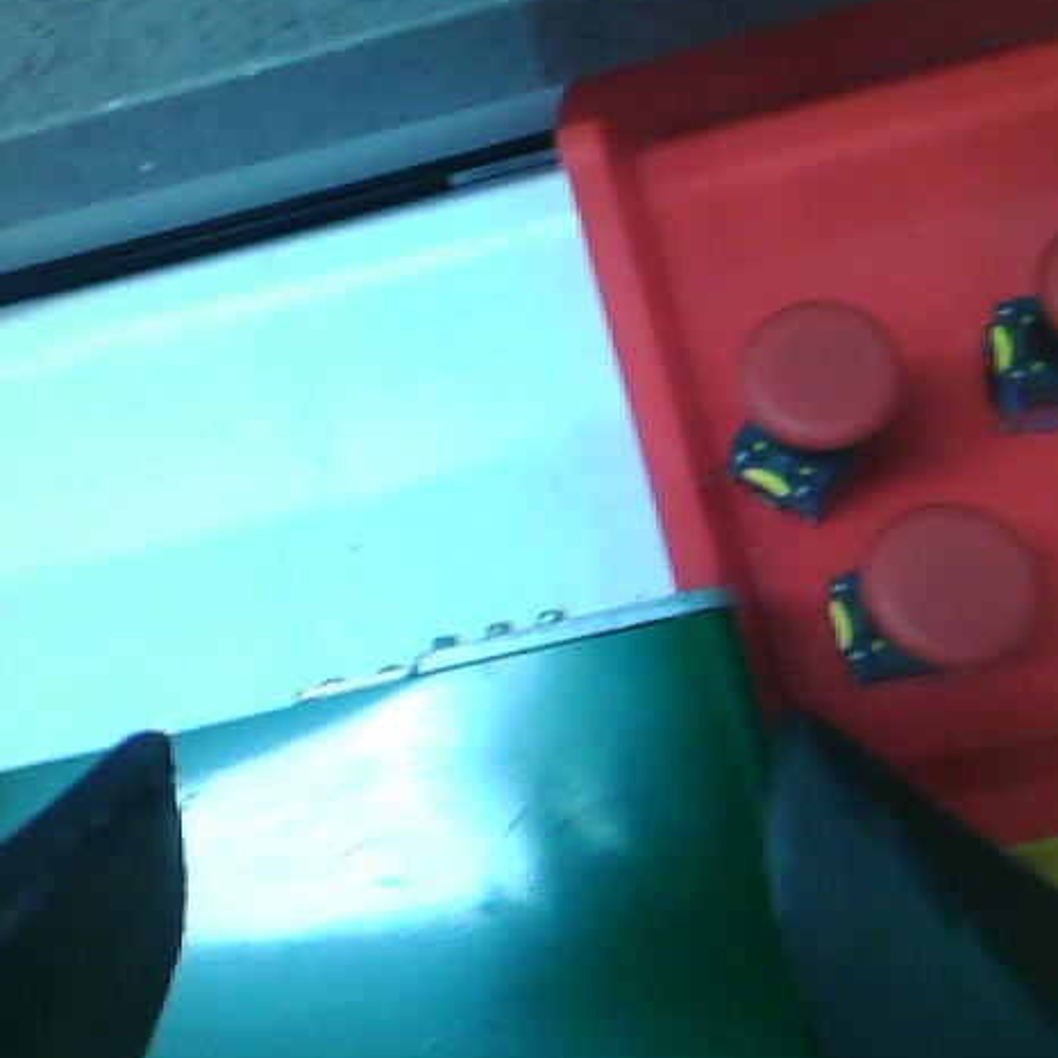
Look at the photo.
How wide is the red button located at (823, 371) where the fingers would close on it?
3.5 cm
